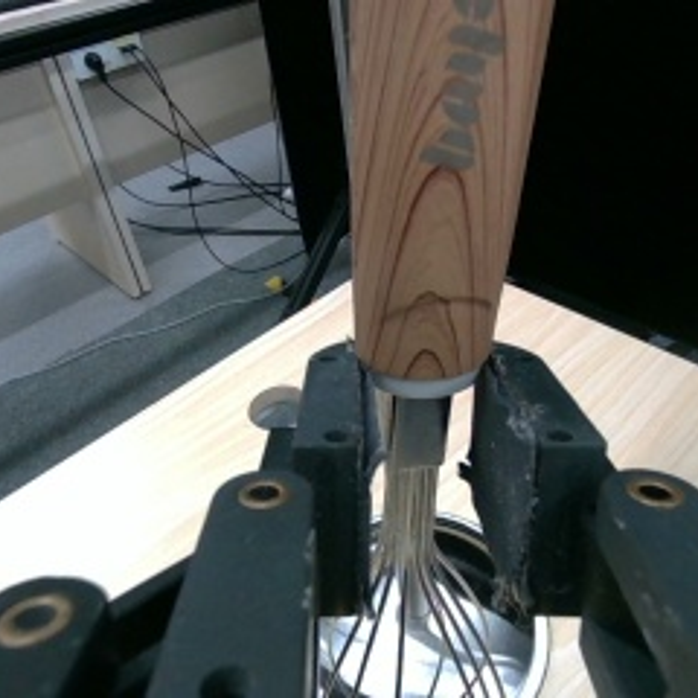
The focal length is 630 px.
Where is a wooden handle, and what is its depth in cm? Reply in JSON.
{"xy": [449, 53], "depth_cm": 7.1}
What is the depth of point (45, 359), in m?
1.487
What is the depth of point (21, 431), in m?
1.319
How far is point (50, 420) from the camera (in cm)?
133.9
